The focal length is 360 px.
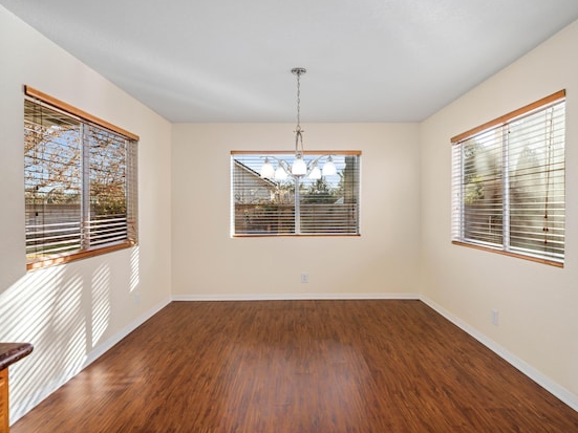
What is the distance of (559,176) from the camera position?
2.60 metres

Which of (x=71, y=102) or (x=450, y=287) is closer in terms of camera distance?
(x=71, y=102)

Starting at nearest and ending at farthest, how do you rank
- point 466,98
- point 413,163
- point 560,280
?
point 560,280
point 466,98
point 413,163

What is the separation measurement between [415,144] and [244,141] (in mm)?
2503

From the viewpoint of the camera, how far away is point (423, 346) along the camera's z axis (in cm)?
348

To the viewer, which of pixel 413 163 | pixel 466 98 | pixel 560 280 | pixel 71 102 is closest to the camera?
pixel 560 280

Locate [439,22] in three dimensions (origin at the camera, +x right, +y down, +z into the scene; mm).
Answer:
(1006, -1301, 2387)

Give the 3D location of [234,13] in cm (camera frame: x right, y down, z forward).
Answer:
(-35, -130, 231)

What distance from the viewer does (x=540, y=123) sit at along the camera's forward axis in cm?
280

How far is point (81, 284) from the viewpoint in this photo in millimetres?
3121

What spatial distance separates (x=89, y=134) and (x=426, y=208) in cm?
415

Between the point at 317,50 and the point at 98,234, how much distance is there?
8.50 ft

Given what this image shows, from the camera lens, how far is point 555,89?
8.41 ft

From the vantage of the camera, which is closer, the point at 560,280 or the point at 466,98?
the point at 560,280

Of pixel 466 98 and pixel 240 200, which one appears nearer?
pixel 466 98

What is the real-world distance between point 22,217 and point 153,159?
2345 mm

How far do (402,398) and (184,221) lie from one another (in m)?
3.80

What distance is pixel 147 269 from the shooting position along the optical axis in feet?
14.8

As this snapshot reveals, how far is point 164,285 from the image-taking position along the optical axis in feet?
16.6

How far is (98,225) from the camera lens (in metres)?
3.45

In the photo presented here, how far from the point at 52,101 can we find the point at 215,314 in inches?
117

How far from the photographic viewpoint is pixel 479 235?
12.5 feet

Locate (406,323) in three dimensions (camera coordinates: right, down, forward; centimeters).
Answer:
(136, 124, 416)
